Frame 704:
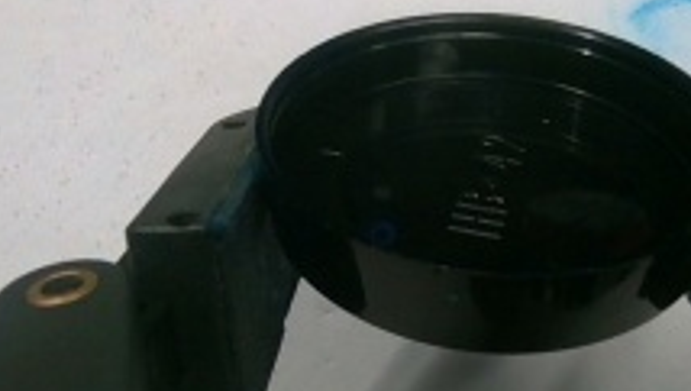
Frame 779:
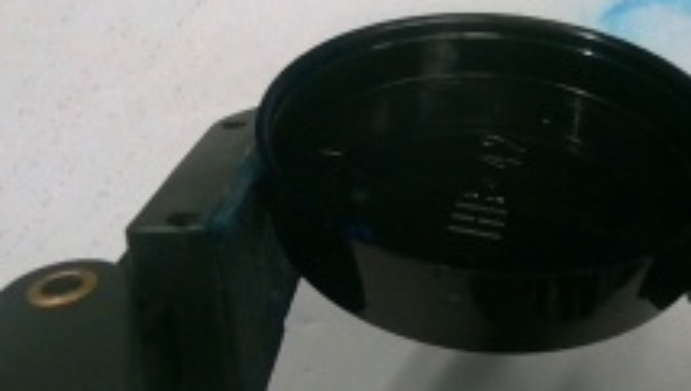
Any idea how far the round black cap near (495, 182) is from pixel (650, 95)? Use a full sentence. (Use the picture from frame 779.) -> A string stretched from the round black cap near (495, 182) to pixel (650, 95) would measure 25mm.
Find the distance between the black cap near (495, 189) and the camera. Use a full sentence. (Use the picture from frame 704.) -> The camera depth at the black cap near (495, 189) is 98mm.
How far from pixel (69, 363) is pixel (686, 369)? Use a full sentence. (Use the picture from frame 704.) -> The estimated distance from pixel (69, 363) to pixel (686, 369) is 100mm.
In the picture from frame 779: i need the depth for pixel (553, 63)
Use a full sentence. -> The picture puts pixel (553, 63) at a depth of 99mm.
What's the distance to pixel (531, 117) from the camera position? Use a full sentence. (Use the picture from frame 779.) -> Looking through the camera, pixel (531, 117) is about 101mm away.
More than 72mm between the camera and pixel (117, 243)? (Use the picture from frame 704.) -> Yep
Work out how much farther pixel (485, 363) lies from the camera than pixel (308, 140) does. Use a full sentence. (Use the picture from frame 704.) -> The difference in camera distance, pixel (485, 363) minus pixel (308, 140), is 26mm.
